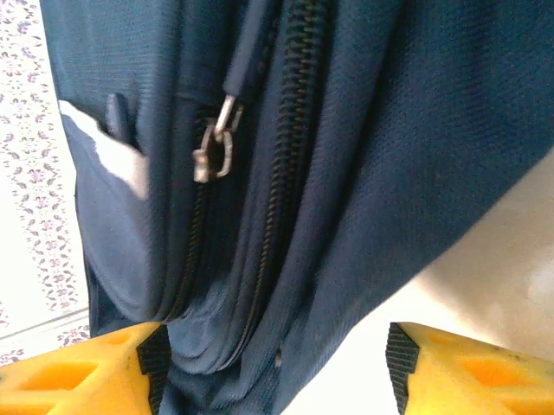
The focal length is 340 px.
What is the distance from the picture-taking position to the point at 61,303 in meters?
0.783

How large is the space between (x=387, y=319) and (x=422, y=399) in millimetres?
42

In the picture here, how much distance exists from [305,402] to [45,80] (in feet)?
1.544

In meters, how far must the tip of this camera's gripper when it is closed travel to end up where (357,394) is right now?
0.071

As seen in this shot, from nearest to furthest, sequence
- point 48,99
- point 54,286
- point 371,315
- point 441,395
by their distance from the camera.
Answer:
1. point 441,395
2. point 371,315
3. point 48,99
4. point 54,286

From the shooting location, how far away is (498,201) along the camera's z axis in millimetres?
82

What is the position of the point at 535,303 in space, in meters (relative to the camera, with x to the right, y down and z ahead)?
(0.062, 0.022, 0.080)

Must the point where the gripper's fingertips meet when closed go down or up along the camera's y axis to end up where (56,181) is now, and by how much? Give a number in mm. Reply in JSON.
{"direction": "up", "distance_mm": 82}

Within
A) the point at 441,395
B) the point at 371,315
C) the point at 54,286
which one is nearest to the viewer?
the point at 441,395

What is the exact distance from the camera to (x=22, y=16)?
0.365m

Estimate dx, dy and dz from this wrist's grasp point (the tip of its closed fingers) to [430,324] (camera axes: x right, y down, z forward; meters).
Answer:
(0.047, 0.000, 0.012)

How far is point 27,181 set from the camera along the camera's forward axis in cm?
51.0

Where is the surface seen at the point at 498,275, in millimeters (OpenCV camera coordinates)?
(56, 16, 86)

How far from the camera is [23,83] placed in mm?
411

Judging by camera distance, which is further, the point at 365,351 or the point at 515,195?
the point at 365,351

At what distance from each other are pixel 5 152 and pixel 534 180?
581mm

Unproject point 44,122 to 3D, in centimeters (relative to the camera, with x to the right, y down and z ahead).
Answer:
(-31.6, -12.1, 45.8)

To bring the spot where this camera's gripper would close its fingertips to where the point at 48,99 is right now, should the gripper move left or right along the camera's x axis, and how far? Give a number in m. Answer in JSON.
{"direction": "left", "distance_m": 0.299}

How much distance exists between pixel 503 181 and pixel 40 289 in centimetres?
85.2

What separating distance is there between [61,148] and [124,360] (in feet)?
1.731

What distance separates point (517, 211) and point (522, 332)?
0.031 m

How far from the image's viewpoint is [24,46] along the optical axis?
384 millimetres

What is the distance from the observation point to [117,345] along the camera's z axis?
7.6 cm

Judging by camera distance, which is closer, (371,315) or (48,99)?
(371,315)

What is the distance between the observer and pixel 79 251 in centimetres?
68.7

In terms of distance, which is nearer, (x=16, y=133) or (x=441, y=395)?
(x=441, y=395)

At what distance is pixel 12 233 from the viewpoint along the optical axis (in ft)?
1.852
